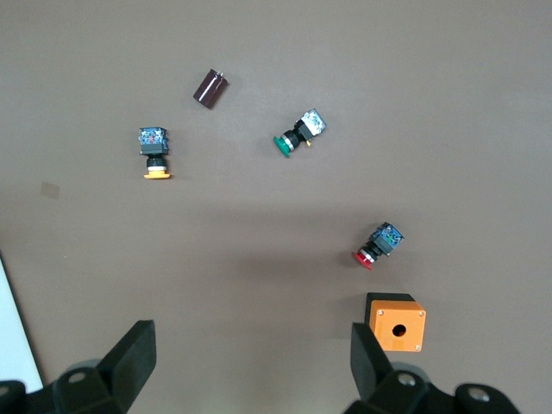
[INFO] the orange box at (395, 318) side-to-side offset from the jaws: Right 19.9 centimetres.
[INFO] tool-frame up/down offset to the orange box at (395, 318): Down 15.6 centimetres.
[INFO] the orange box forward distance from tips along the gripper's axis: 34.4 centimetres.
